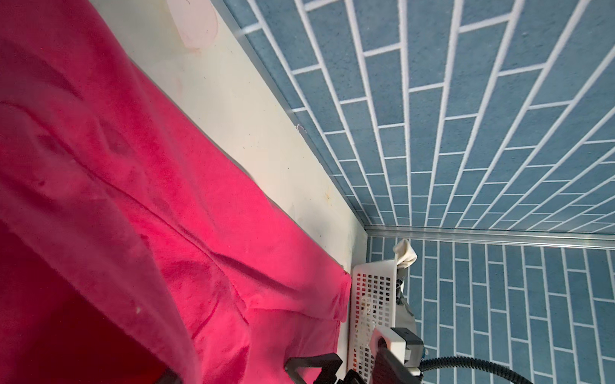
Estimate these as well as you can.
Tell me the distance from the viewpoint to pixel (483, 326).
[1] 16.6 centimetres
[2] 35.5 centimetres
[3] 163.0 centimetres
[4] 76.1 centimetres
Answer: [4]
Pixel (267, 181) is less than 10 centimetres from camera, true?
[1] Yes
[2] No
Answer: [2]
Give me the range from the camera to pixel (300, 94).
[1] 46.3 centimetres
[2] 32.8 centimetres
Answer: [2]
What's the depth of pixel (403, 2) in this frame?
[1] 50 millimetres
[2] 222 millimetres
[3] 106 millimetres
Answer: [2]
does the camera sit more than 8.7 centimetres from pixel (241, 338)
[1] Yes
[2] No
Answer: [1]
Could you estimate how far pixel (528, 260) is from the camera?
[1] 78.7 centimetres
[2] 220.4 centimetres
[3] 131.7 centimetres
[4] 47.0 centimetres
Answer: [1]
